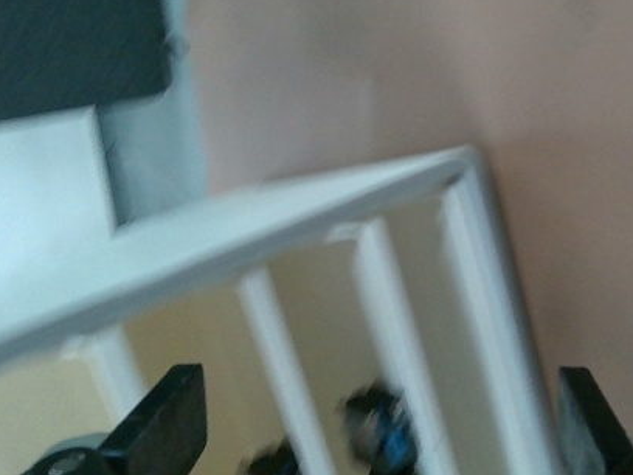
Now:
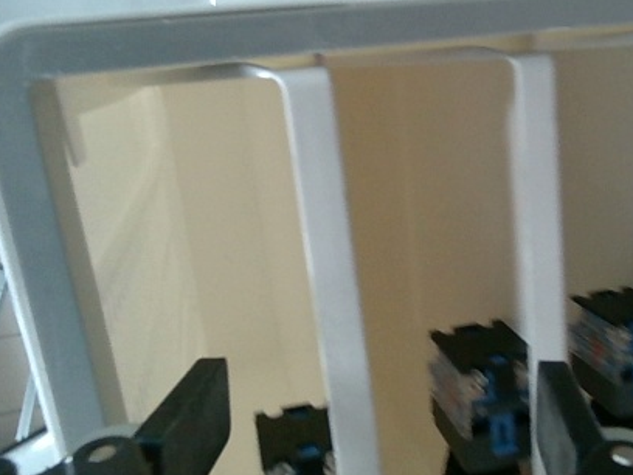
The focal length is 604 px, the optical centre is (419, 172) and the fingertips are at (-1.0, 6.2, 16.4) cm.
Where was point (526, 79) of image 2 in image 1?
[250, 290]
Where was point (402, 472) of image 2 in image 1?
out of view
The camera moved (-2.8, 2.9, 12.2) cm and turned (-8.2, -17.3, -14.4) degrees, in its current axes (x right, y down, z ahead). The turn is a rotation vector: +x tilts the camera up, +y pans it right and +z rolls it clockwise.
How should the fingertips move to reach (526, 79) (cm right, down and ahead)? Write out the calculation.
In image 1: (250, 290)
Lens distortion: small
Without the rotation = (250, 290) rotated by (8.2, 17.3, 14.4) degrees = (424, 179)
Shift in x = 424 − 526 = -102 px
Pixels from centre = 424 − 419 = 5 px
Depth = (focal length × move right − pixels from centre × move ahead) ÷ shift = (604 × (-2.8) − 5 × 12.2) ÷ (-102) = (-1691.2 − 61) ÷ (-102) = -1752.2 ÷ (-102) = 17.2 cm
Right of the camera = (x − centre x) × depth ÷ focal length = (526 − 419) × 17.2 ÷ 604 = 3.0 cm
Down from the camera = (y − centre y) × depth ÷ focal length = (79 − 172) × 17.2 ÷ 604 = -2.6 cm
Offset = (right, down, depth) − fingertips = (3.0, -2.6, 17.2) − (-1.0, 6.2, 16.4) = (4.0, -8.8, 0.8) cm
Between the fingers? no
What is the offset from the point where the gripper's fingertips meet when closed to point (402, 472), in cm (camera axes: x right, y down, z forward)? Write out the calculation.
In image 1: out of view, so can't triangulate
Depth ≈ 23.7 cm
Right of the camera = (x − centre x) × depth ÷ focal length = (402 − 419) × 23.7 ÷ 604 = -0.7 cm
Down from the camera = (y − centre y) × depth ÷ focal length = (472 − 172) × 23.7 ÷ 604 = 11.8 cm
Offset = (right, down, depth) − fingertips = (-0.7, 11.8, 23.7) − (-1.0, 6.2, 16.4) = (0.3, 5.6, 7.3) cm
Between the fingers? no
